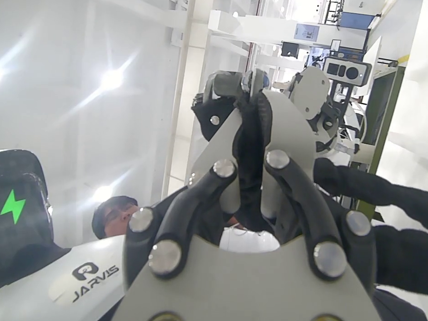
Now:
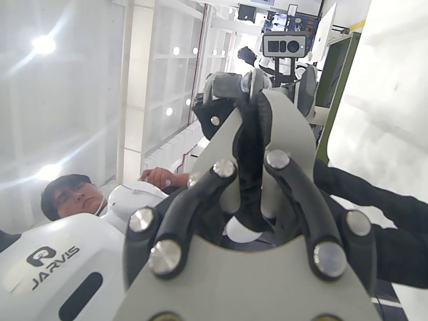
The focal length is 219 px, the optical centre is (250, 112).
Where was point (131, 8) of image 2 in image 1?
[186, 49]
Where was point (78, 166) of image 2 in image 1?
[128, 189]
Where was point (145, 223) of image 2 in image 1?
on the gripper
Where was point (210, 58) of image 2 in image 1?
hidden
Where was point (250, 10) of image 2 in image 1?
[293, 46]
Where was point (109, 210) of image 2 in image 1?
hidden
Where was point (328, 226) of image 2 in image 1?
on the gripper
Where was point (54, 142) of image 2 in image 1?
[110, 166]
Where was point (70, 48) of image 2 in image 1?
[133, 83]
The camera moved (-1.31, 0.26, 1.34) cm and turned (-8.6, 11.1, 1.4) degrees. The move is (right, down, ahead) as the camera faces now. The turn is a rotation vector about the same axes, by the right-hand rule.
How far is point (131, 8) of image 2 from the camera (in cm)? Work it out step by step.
Match in image 1: (186, 49)
Lens distortion: too large to triangulate
Depth by eye ≈ 365.9 cm
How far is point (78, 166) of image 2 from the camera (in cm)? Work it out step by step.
Match in image 1: (128, 189)
Lens distortion: too large to triangulate
Depth by eye ≈ 362.3 cm
